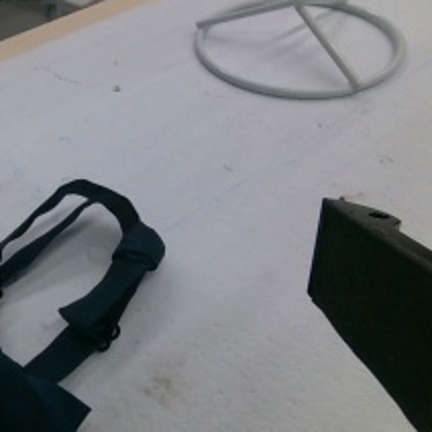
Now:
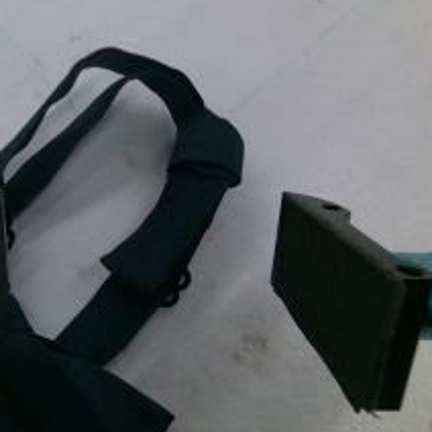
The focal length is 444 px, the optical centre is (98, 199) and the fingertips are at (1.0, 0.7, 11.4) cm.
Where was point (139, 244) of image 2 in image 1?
[86, 302]
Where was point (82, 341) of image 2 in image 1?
[40, 370]
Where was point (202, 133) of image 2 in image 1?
[135, 235]
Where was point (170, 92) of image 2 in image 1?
[119, 210]
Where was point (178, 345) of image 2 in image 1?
[106, 381]
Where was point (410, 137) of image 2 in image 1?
[281, 255]
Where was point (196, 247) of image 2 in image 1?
[124, 309]
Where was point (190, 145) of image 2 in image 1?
[126, 241]
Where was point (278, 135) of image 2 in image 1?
[193, 248]
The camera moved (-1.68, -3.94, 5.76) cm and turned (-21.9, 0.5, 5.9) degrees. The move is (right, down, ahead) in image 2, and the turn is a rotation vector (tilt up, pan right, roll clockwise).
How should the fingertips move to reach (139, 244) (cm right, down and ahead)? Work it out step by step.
Match in image 1: (86, 302)
Lens distortion: small
With the camera's turn undone = (86, 302) rotated by (21.9, -0.5, -5.9) degrees = (84, 131)
Disparity in y = 131 - 244 = -113 px
Pixels from centre = 131 - 199 = -68 px
Depth = (focal length * move down - pixels from centre * move ahead) / disparity = (444 * (-3.94) - (-68) * 5.76) / (-113) = (-1749.36 - (-391.68)) / (-113) = -1357.68 / (-113) = 12.0 cm
Right of the camera = (x - centre x) * depth / focal length = (139 - 98) * 12.0 / 444 = 1.1 cm
Down from the camera = (y - centre y) * depth / focal length = (244 - 199) * 12.0 / 444 = 1.2 cm
From the fingertips = (right, down, depth) - fingertips = (1.1, 1.2, 12.0) - (1.0, 0.7, 11.4) = (0.1, 0.5, 0.6) cm
Is that point where the fingertips would close? yes
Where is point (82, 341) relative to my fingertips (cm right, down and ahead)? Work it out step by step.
Match in image 1: (40, 370)
Lens distortion: small
With the camera's turn undone = (40, 370) rotated by (21.9, -0.5, -5.9) degrees = (48, 198)
Disparity in y = 198 - 341 = -143 px
Pixels from centre = 198 - 199 = -1 px
Depth = (focal length * move down - pixels from centre * move ahead) / disparity = (444 * (-3.94) - (-1) * 5.76) / (-143) = (-1749.36 - (-5.76)) / (-143) = -1743.6 / (-143) = 12.2 cm
Right of the camera = (x - centre x) * depth / focal length = (82 - 98) * 12.2 / 444 = -0.4 cm
Down from the camera = (y - centre y) * depth / focal length = (341 - 199) * 12.2 / 444 = 3.9 cm
From the fingertips = (right, down, depth) - fingertips = (-0.4, 3.9, 12.2) - (1.0, 0.7, 11.4) = (-1.4, 3.2, 0.8) cm
Is that point where the fingertips would close? no
